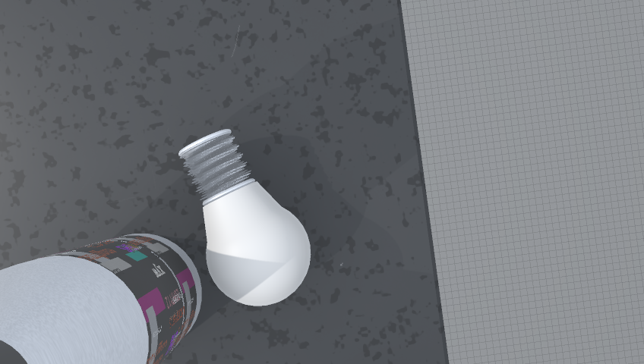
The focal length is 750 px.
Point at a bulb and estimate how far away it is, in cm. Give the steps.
Position in the image: (245, 227)
Edges: (200, 138), (281, 300)
Apparent size = √((281 − 200)² + (300 − 138)²) = 181 px
Actual size ≈ 7.6 cm
Distance = focal length × actual size ÷ apparent size = 750 × 7.6 ÷ 181 = 31.5 cm
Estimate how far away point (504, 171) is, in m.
1.134
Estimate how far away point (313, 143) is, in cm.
35.1
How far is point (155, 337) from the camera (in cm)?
25.3
